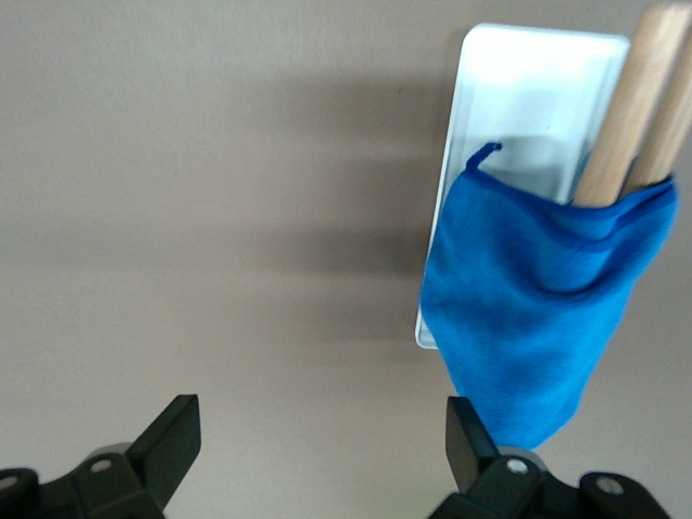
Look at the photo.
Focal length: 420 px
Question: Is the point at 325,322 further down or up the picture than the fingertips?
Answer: up

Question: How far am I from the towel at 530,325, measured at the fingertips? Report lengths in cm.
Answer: 11.3

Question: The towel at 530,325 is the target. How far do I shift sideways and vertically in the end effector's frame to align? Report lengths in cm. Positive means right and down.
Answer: (10.0, -2.8)

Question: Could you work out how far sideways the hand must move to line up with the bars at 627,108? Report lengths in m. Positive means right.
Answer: 0.117

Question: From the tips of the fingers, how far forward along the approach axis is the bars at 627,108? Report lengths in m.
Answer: 0.006

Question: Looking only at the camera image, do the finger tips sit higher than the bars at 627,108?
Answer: no

